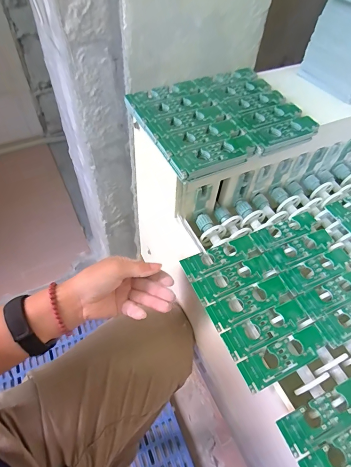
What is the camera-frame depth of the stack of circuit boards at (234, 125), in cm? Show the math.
Edge pixels: (126, 96), (318, 127)
Real span across the line of sight ~ 26.0 cm
Span in the image = sqrt((318 - 126)**2 + (127 - 96)**2) = 194 px
Focal length ~ 310 px
Depth = focal length * real span / span in the image = 310 * 26.0 / 194 = 41.5 cm
